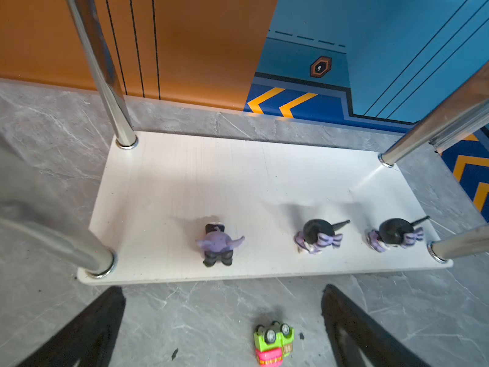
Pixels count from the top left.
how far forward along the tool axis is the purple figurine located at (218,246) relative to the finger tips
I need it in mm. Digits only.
99

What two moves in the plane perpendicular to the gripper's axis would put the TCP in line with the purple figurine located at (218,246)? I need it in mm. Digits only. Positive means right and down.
[-2, 65]

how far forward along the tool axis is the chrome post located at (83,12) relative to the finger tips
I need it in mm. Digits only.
153

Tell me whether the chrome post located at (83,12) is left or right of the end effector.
left

